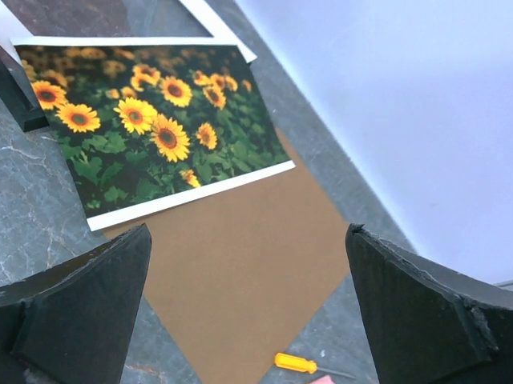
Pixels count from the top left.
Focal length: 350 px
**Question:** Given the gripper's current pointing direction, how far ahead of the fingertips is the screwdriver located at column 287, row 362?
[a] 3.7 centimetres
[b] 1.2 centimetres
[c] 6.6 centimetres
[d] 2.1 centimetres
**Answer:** a

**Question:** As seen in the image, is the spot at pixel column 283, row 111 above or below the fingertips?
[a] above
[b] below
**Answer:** a

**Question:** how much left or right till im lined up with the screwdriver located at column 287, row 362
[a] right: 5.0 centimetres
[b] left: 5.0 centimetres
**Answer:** a

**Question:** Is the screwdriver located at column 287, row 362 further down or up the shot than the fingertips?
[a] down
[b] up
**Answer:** a

